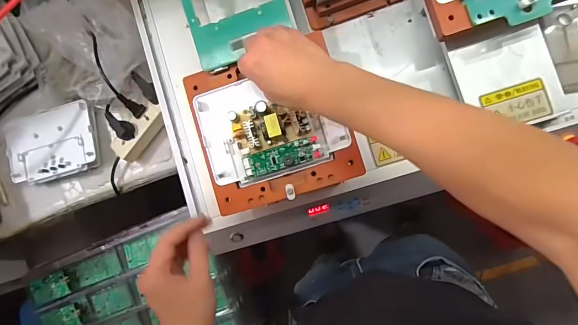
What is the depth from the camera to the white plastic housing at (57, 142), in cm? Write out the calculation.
Opposite edges: (7, 156), (96, 132)
Actual span across the view ≈ 18.6 cm
Apparent span = √((96 - 7)² + (156 - 132)²) = 92 px
Focal length ≈ 350 px
Distance = focal length · actual span / apparent span = 350 · 18.6 / 92 = 70.8 cm
